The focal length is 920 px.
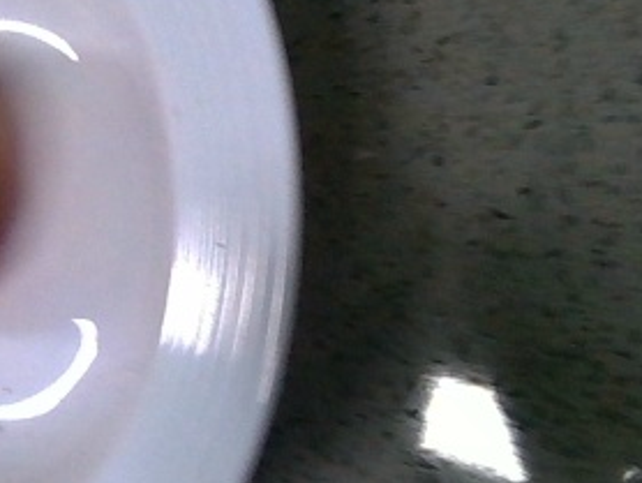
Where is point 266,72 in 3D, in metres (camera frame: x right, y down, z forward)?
(-0.010, -0.029, 0.159)

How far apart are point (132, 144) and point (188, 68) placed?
1.80 inches

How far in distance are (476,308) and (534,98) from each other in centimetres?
3.9

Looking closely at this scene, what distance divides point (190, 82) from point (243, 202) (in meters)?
0.03

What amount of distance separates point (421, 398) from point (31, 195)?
109mm

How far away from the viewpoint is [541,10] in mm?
170

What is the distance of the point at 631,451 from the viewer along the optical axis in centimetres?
16.3

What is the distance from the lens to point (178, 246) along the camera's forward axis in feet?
0.55

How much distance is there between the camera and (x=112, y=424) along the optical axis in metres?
0.19

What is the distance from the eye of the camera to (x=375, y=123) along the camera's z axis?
0.18 meters

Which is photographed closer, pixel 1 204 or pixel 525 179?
pixel 525 179

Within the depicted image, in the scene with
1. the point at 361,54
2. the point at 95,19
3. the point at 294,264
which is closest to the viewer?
the point at 294,264

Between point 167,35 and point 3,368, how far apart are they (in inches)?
4.09

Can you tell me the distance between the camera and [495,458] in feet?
0.57

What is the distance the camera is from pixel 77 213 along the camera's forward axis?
8.56 inches

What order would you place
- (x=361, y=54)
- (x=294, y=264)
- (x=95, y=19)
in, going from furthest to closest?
(x=95, y=19) > (x=361, y=54) > (x=294, y=264)

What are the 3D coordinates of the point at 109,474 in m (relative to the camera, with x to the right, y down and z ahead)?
(-0.041, 0.045, 0.176)

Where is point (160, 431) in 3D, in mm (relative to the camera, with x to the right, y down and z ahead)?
(-30, 35, 169)

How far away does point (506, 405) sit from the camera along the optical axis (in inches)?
6.81

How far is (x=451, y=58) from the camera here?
177 mm

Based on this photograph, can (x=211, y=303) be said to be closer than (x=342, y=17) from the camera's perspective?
Yes

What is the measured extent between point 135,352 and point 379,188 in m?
0.07

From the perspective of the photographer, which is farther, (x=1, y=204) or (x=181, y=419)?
(x=1, y=204)
